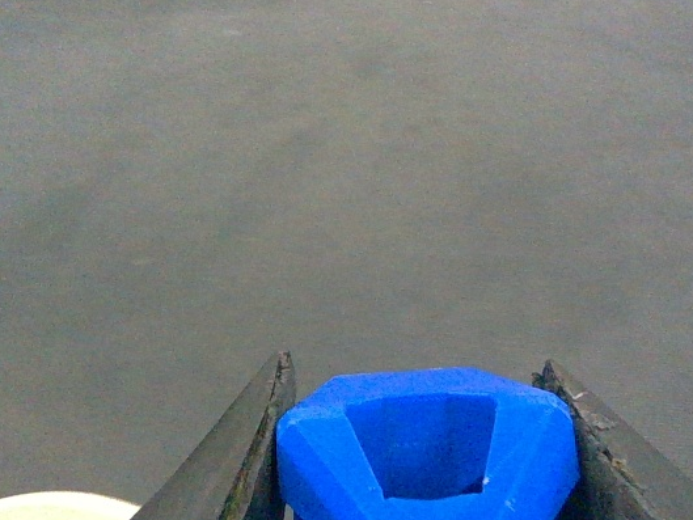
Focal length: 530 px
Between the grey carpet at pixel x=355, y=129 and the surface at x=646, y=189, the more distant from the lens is the grey carpet at pixel x=355, y=129.
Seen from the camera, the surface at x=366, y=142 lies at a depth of 567 mm.
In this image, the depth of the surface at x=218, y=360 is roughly 416 mm.
